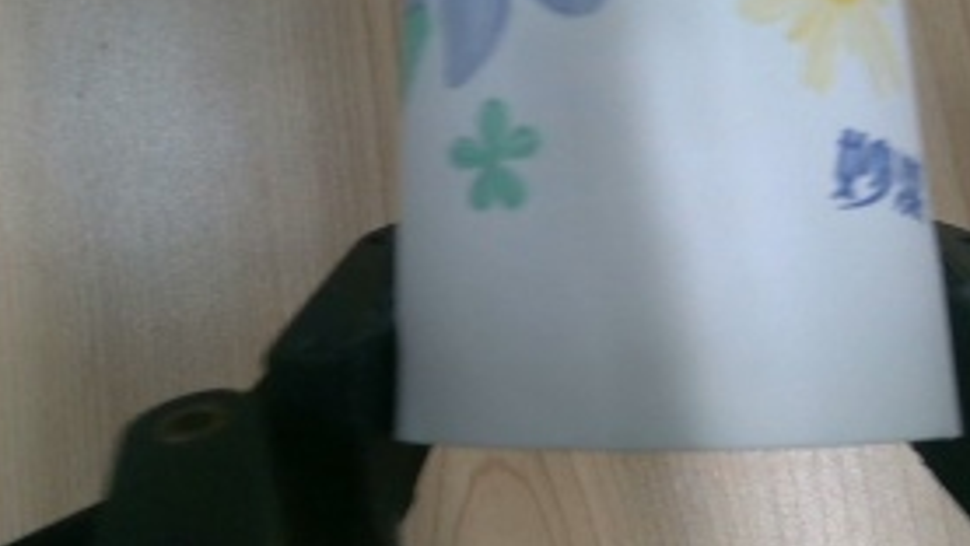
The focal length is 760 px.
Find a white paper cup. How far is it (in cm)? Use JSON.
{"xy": [674, 285], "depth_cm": 6.1}
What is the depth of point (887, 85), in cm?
6.9
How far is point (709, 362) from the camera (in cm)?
6.0
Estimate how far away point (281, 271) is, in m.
0.16
